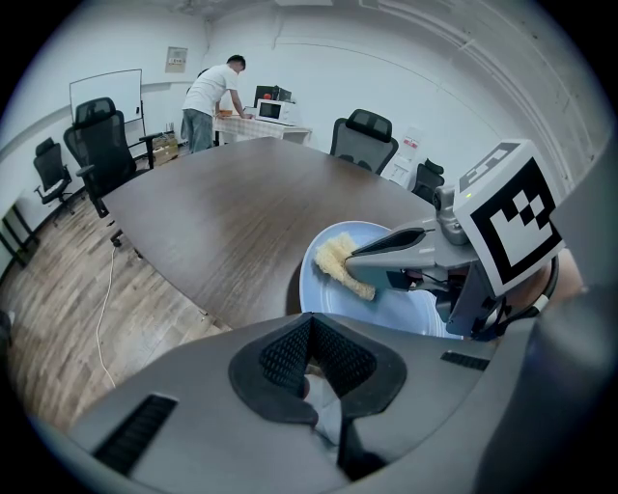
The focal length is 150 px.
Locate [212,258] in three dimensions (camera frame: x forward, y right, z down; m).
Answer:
(0.160, -0.120, 0.017)

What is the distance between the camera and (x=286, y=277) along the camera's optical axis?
172 mm

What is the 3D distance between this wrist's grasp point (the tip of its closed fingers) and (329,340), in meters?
0.029

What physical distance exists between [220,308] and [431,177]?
2.901 metres

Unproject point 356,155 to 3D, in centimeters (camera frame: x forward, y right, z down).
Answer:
(106.7, 37.7, -73.2)

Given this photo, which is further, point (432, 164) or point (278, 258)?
point (432, 164)

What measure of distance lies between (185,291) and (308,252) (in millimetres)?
143

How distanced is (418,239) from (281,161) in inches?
17.73

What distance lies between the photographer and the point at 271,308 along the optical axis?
0.144 meters

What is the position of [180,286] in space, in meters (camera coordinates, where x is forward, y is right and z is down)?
(0.125, -0.143, 0.046)

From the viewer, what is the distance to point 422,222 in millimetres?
137

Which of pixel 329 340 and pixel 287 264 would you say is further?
pixel 287 264

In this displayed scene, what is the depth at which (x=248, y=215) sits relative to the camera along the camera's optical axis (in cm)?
22.5

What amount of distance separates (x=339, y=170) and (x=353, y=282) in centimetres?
49.0

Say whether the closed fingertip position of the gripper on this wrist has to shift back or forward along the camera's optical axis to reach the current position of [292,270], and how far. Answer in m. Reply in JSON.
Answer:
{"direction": "forward", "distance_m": 0.071}

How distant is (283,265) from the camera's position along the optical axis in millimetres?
182

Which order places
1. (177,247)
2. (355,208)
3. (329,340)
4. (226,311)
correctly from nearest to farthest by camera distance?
(329,340)
(226,311)
(177,247)
(355,208)

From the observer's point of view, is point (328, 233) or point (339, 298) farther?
point (328, 233)

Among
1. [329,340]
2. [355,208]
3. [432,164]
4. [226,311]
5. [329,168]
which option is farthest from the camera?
[432,164]

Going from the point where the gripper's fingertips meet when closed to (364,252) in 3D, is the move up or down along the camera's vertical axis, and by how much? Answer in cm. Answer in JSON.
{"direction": "up", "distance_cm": 4.4}

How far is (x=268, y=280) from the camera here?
16.4 centimetres

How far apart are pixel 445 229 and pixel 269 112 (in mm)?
2086

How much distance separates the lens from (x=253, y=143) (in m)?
0.522

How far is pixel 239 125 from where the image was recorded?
4.674ft

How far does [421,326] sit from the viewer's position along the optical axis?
161mm

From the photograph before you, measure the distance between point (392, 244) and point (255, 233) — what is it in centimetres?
18.3

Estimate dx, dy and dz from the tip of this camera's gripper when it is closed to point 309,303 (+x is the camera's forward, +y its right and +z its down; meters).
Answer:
(0.019, -0.009, 0.001)
